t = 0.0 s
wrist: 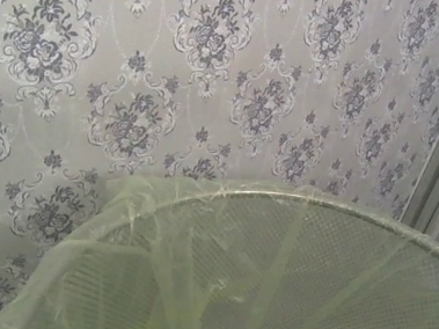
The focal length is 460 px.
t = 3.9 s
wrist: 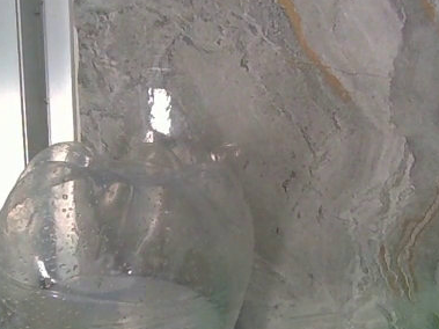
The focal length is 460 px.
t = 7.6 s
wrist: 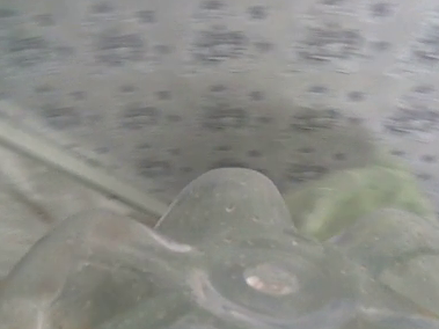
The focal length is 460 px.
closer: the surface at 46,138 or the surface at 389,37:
the surface at 389,37
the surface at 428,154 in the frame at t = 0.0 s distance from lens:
59 cm
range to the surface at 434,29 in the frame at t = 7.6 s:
33 cm
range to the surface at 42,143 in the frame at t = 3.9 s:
15 cm
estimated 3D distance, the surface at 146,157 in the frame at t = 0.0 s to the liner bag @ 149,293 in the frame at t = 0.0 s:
11 cm
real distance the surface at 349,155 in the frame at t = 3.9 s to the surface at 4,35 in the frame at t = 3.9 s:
12 cm
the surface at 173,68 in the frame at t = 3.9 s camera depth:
14 cm
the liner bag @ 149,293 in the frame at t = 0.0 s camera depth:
28 cm
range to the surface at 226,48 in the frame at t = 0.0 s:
34 cm
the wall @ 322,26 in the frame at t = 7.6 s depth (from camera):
34 cm
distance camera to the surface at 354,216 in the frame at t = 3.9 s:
14 cm
